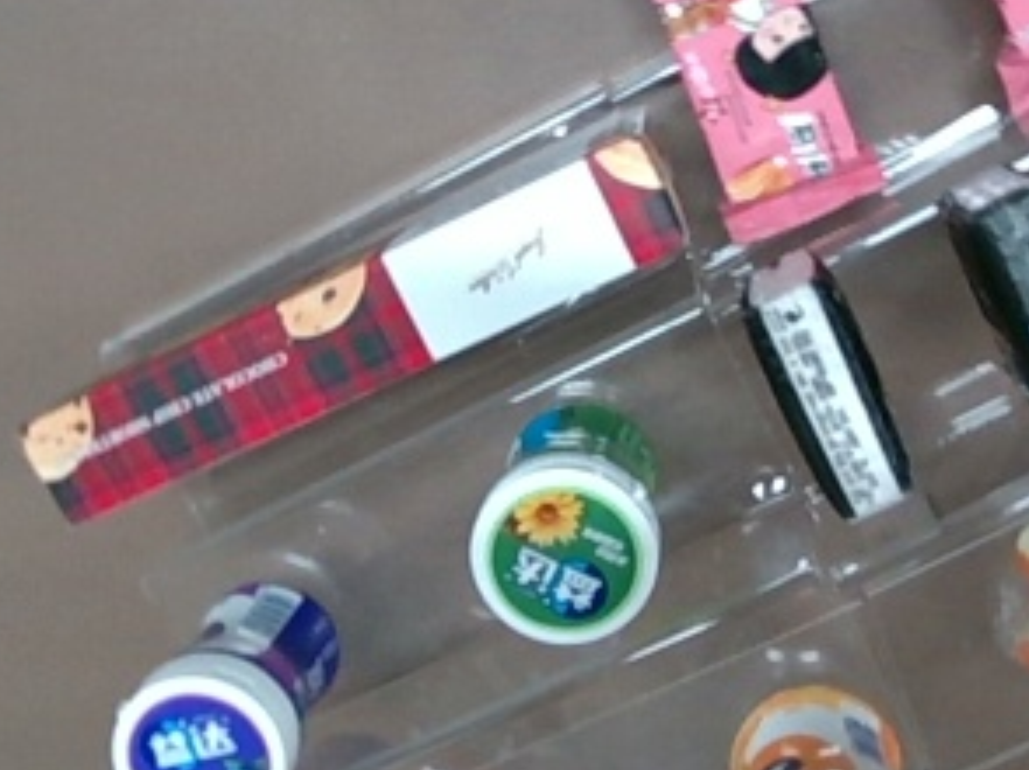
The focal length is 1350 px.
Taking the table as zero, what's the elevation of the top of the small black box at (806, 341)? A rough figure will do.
Its top is 14 cm up.
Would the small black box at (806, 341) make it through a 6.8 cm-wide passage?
Yep
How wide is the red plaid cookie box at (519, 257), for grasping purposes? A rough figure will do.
4 cm, roughly.
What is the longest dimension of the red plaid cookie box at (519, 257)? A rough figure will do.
23 cm end to end.
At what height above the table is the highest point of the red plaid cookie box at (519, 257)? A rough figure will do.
It reaches 11 cm.
